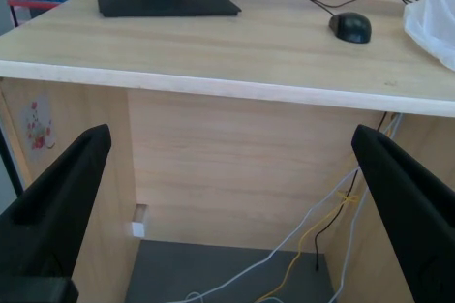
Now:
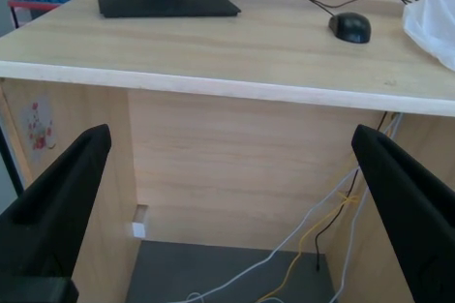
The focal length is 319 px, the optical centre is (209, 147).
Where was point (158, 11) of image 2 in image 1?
[158, 10]
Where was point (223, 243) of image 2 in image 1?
[222, 243]
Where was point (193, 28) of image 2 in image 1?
[193, 28]
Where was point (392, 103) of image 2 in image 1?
[391, 103]
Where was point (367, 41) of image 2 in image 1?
[367, 41]
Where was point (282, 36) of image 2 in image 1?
[282, 36]
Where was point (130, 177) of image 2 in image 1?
[129, 177]
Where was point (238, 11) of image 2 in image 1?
[238, 10]
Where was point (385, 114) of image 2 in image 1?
[385, 115]
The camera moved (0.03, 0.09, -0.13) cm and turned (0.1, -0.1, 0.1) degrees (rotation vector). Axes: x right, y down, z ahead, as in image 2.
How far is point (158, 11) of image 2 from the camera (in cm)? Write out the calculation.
Match in image 1: (158, 10)
Lens distortion: small
Without the rotation = (158, 10) rotated by (-0.1, 0.1, -0.1) degrees = (158, 11)
Shift in x = 158 − 158 = 0 px, too small to triangulate
Depth by eye ≈ 49.5 cm
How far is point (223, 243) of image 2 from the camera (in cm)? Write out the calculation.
Match in image 1: (222, 243)
Lens distortion: small
Without the rotation = (222, 243) rotated by (-0.1, 0.1, -0.1) degrees = (223, 244)
Shift in y = 244 − 243 = 1 px, too small to triangulate
Depth by eye ≈ 128.2 cm
